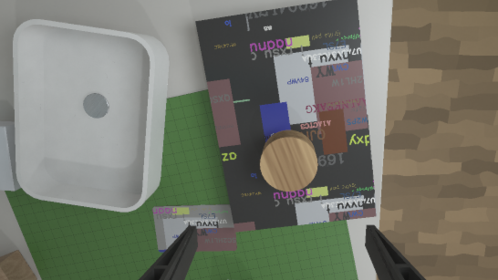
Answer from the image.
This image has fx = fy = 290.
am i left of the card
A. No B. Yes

A.

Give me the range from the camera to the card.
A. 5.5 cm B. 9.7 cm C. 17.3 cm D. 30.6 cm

D.

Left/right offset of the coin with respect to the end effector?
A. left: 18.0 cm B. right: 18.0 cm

A.

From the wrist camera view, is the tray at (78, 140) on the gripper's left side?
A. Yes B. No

A.

